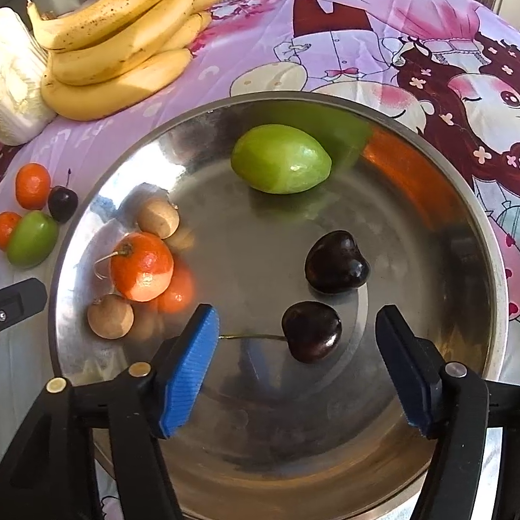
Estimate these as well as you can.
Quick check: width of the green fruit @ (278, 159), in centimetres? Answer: About 3.7 cm
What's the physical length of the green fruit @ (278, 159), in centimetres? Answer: About 5.4 cm
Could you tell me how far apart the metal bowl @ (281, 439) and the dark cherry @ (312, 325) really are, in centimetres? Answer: About 6.1 cm
